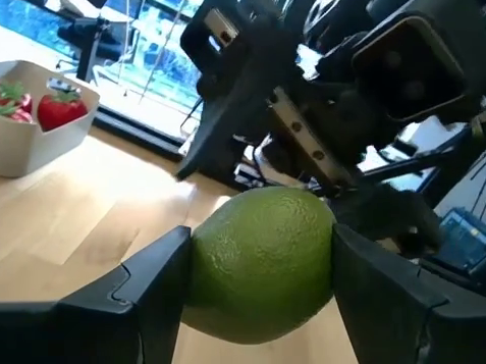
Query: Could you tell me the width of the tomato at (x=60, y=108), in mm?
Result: 66 mm.
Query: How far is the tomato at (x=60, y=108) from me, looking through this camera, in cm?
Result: 48.1 cm.
